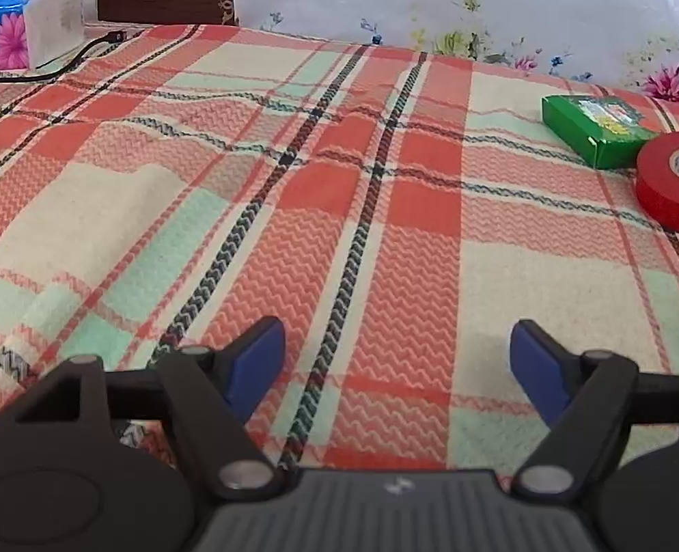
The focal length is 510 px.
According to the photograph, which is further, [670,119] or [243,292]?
[670,119]

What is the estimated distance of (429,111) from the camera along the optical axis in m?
0.282

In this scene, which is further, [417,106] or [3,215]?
[417,106]

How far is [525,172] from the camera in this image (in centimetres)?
24.1

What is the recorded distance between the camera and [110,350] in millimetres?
149

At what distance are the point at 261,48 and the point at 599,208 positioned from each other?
272mm

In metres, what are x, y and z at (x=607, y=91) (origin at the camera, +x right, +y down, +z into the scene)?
(0.211, -0.143, 0.344)

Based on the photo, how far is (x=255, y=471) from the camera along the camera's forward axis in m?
0.067

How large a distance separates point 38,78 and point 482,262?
316mm

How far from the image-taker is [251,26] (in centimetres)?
42.0

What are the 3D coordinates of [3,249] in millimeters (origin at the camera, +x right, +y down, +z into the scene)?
(-139, -6, 177)

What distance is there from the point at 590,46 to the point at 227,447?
16.89 inches

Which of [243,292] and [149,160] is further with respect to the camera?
[149,160]

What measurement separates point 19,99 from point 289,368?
0.269 meters

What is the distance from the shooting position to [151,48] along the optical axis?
354 mm

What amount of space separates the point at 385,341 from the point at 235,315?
50 mm

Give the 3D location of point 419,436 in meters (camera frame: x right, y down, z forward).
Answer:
(0.021, 0.045, 0.135)

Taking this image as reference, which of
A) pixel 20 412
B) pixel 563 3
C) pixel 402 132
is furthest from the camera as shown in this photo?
pixel 563 3

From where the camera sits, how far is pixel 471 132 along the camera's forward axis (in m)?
0.267

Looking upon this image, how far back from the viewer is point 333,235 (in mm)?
200

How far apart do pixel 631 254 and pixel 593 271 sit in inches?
1.04

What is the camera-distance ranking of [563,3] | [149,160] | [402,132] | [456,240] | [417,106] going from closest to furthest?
[456,240] < [149,160] < [402,132] < [417,106] < [563,3]

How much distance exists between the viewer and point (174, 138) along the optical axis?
0.245m
